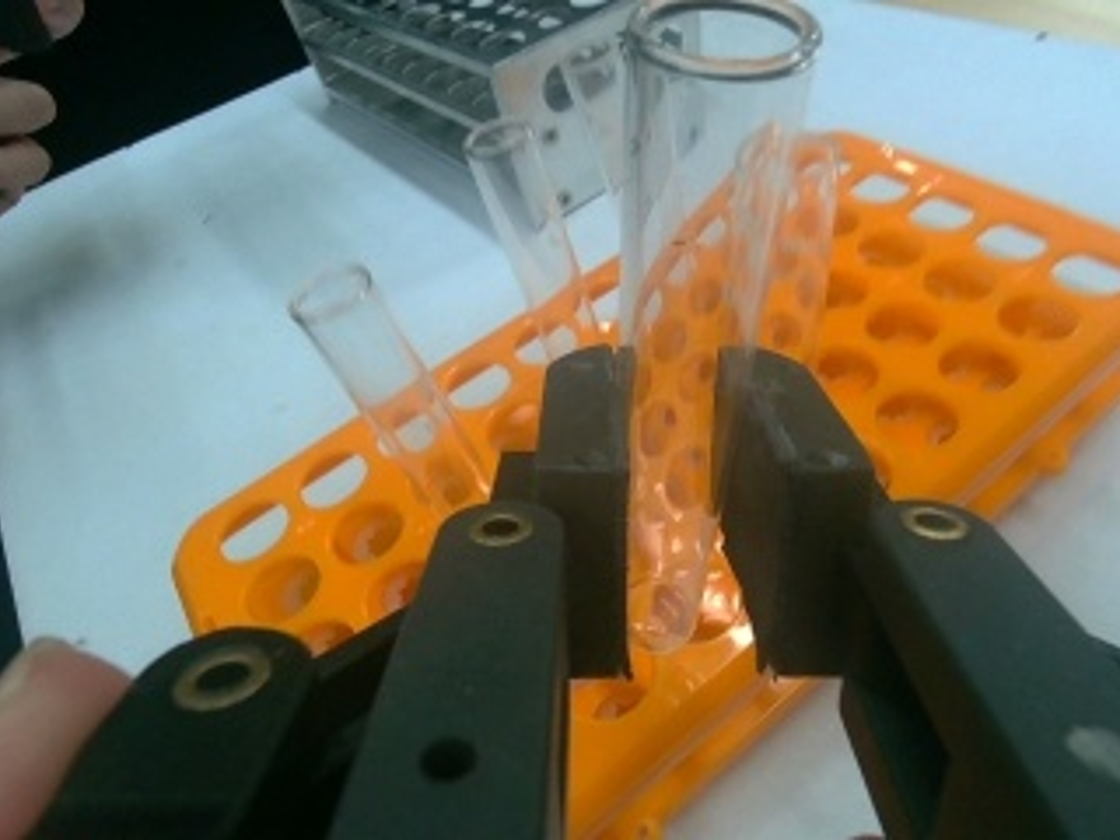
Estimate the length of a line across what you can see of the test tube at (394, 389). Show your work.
Actual span: about 1.4 cm
Edge pixels: (360, 412), (424, 370)
Apparent span = sqrt((424 - 360)^2 + (412 - 370)^2) = 77 px
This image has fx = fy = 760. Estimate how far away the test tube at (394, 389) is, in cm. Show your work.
Depth = focal length * actual span / apparent span = 760 * 1.4 / 77 = 13.8 cm
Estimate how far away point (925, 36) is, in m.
0.395
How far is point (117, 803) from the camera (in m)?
0.048
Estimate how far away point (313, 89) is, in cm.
50.2
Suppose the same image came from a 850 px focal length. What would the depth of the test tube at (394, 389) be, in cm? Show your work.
Depth = focal length * actual span / apparent span = 850 * 1.4 / 77 = 15.5 cm
